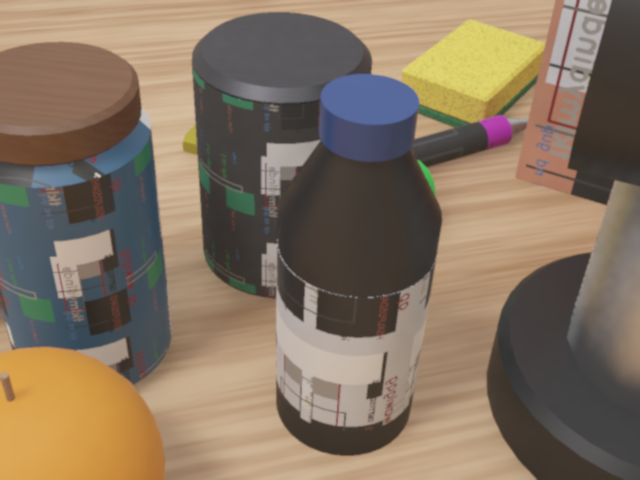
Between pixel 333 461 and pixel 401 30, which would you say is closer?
pixel 333 461

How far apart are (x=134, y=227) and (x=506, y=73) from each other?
0.954 feet

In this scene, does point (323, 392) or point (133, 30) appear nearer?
point (323, 392)

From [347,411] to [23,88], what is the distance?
0.158m

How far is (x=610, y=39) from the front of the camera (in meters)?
0.222

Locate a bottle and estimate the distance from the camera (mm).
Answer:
(355,271), 269 mm

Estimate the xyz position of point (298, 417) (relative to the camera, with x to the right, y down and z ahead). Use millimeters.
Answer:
(-8, 67, 326)

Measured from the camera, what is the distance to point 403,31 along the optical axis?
0.610 metres

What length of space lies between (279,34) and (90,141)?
0.116 meters

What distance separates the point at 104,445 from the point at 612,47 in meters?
0.178

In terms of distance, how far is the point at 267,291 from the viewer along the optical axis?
38.7cm

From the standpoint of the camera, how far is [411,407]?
349mm

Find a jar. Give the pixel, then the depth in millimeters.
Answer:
(80, 209), 282 millimeters

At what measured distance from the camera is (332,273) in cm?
27.1

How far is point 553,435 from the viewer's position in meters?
0.303

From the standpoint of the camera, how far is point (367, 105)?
25.7 centimetres

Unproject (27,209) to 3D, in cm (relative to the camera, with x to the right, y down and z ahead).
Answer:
(-9.5, -1.0, 27.9)

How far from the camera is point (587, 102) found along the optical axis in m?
0.232

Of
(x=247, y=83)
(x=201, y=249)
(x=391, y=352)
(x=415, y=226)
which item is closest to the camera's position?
(x=415, y=226)
